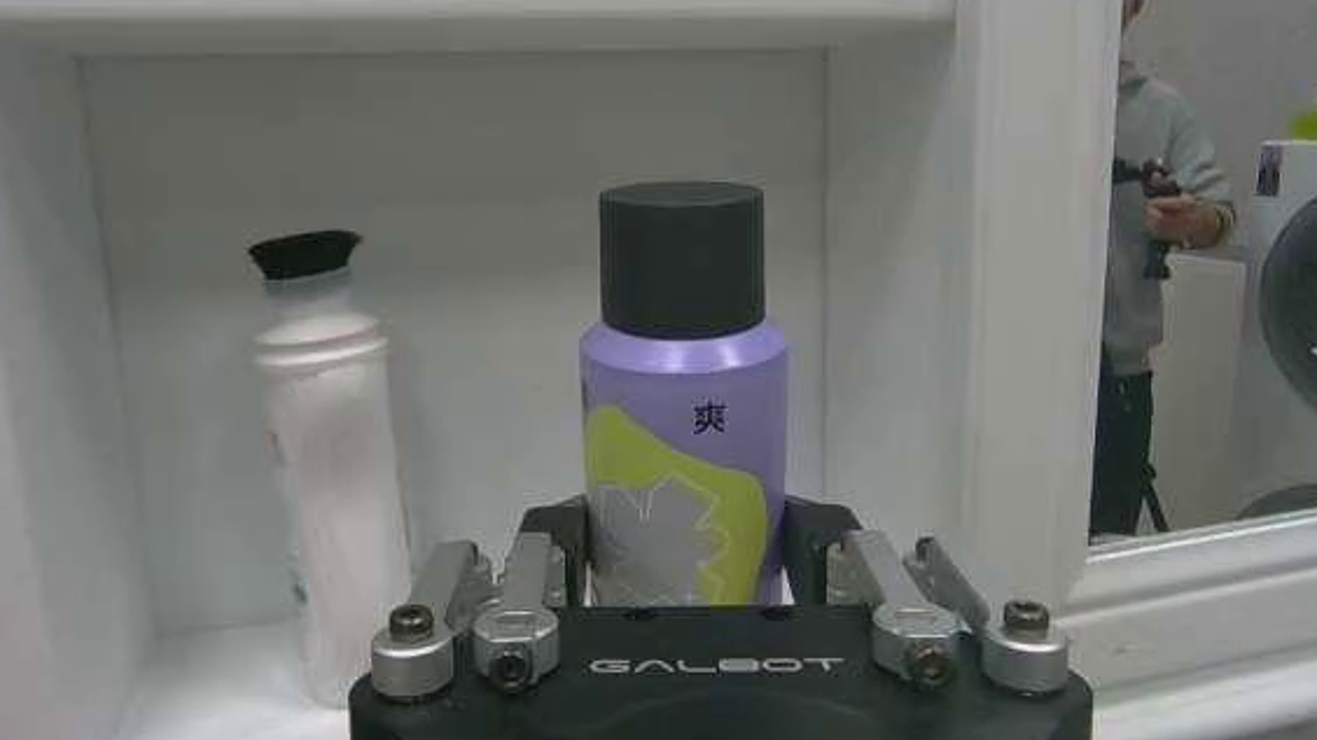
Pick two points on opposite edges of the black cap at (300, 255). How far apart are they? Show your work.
True size ≈ 2.9 cm
Endpoints: (255, 263), (356, 246)
Size in pixels = sqrt((356 - 255)^2 + (263 - 246)^2) = 102 px
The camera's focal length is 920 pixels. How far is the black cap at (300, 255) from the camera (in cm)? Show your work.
Depth = focal length * true size / size in pixels = 920 * 2.9 / 102 = 26.2 cm
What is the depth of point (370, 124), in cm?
32.2
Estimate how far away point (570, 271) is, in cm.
35.2
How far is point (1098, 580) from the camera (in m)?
0.300
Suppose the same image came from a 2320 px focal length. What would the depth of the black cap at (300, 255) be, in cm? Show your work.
Depth = focal length * true size / size in pixels = 2320 * 2.9 / 102 = 66.0 cm
